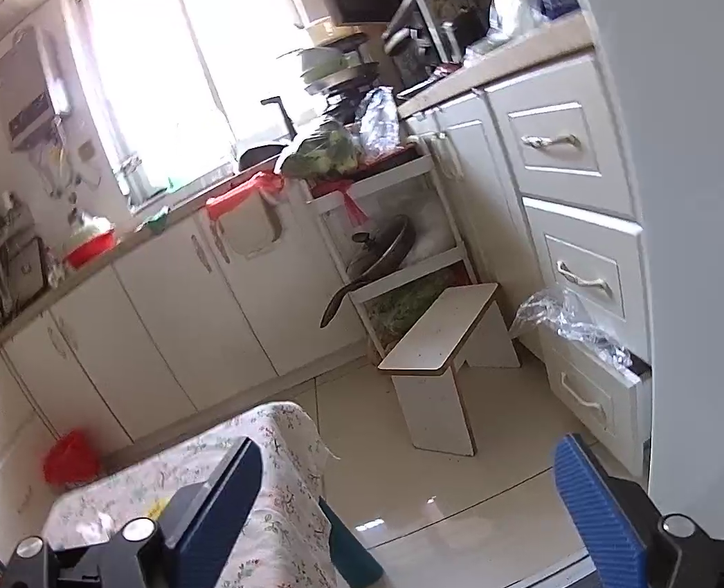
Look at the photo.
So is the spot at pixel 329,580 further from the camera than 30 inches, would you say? No.
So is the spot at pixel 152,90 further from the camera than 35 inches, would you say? Yes.
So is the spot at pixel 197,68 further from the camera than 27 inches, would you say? Yes.
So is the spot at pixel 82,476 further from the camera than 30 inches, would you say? Yes.
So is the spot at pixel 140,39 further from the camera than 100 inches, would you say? No.
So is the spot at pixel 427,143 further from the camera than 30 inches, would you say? Yes.
